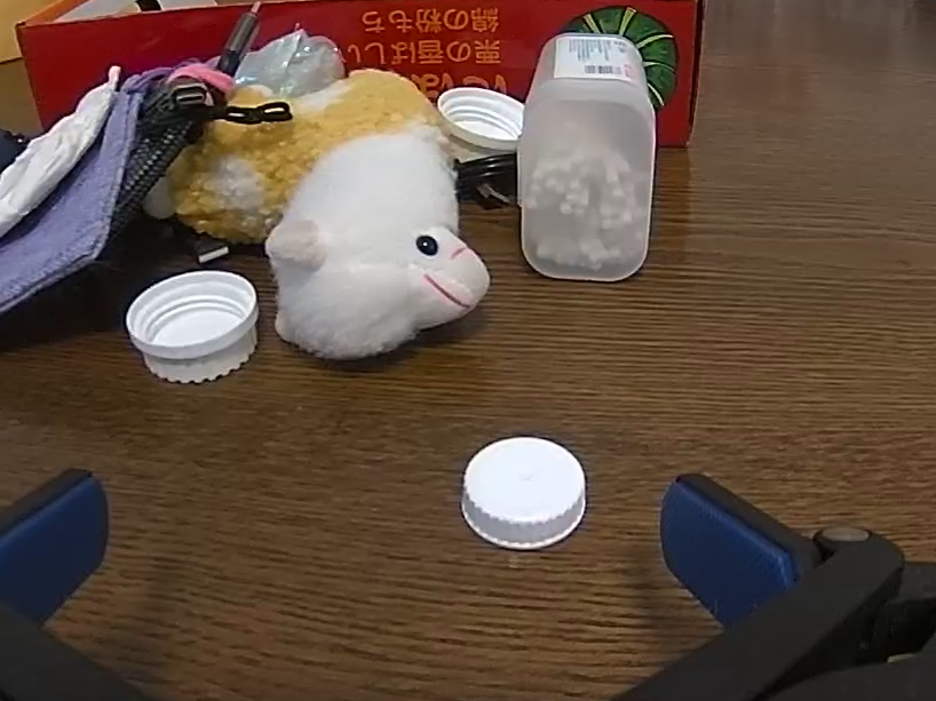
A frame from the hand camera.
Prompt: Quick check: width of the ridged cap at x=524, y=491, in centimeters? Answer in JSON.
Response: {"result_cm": 2.9}

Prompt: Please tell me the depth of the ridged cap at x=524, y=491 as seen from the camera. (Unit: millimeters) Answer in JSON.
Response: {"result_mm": 192}

